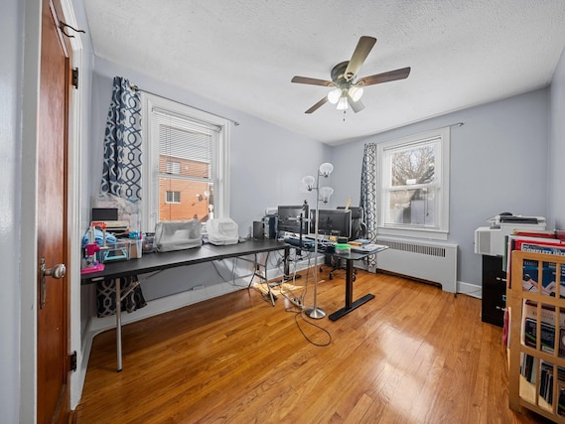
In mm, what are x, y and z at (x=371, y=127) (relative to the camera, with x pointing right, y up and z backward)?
(1494, 1424, -3691)

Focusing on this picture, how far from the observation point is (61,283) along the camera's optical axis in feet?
3.41

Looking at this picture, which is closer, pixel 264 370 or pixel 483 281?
pixel 264 370

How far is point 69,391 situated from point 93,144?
1.91m

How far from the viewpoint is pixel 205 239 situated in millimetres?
2675

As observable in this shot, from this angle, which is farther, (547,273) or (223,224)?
(223,224)

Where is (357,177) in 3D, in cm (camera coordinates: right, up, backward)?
(147, 68, -429)

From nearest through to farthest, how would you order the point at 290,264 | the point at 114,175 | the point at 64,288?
the point at 64,288 < the point at 114,175 < the point at 290,264

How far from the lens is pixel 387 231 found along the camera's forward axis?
3894 millimetres

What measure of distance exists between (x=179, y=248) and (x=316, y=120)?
2731 mm

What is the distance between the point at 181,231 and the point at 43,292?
4.98 feet

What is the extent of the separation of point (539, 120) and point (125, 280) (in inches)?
192

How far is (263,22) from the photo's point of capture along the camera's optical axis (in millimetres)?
1642

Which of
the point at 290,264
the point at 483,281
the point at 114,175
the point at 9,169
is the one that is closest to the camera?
the point at 9,169

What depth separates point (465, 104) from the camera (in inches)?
116

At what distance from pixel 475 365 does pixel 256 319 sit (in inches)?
71.5

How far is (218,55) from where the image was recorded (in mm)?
1987

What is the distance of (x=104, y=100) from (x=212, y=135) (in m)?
1.17

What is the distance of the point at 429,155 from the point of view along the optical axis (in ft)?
11.5

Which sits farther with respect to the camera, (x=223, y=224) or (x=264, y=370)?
(x=223, y=224)

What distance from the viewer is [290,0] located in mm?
1482

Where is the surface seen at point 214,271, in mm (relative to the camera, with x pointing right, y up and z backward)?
(-891, -779, -2776)

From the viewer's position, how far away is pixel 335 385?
4.80ft
